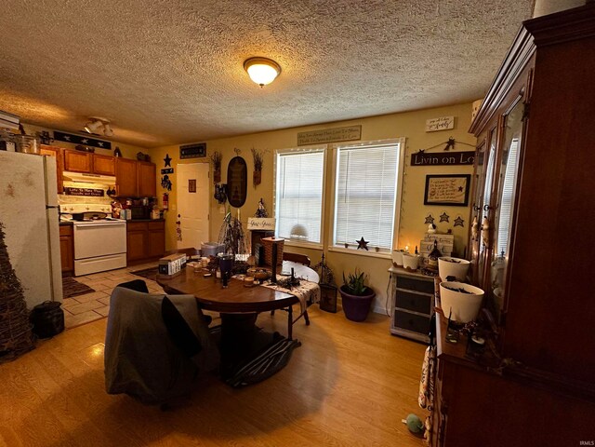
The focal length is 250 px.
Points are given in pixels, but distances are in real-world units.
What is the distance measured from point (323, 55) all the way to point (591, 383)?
84.0 inches

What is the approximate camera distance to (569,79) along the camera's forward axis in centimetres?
78

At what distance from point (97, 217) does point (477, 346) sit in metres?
5.82

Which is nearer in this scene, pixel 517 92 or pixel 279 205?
pixel 517 92

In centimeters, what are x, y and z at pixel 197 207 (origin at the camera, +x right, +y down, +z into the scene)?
(-196, -32, 486)

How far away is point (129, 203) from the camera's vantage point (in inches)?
202

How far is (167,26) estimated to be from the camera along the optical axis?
156 cm

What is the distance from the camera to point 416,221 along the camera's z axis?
2900 mm

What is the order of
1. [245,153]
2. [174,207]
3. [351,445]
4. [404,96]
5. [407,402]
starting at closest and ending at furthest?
[351,445], [407,402], [404,96], [245,153], [174,207]

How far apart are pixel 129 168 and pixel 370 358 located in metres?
5.42

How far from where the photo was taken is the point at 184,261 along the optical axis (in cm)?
232

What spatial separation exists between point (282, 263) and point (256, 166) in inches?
80.6

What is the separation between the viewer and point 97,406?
1.63 metres

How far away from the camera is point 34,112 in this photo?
3254 millimetres

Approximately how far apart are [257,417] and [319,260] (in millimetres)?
2188

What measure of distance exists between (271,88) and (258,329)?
7.98ft

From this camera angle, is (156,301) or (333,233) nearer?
(156,301)

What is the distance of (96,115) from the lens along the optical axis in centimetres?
335

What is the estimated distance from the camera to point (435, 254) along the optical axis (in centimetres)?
257

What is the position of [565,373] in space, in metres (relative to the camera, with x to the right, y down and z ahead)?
(0.87, 0.49, 0.80)

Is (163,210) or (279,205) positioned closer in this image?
(279,205)

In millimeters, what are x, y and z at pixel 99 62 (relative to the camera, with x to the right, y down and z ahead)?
(-1583, -1285, 1988)

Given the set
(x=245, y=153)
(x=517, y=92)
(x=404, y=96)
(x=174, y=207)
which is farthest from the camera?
(x=174, y=207)
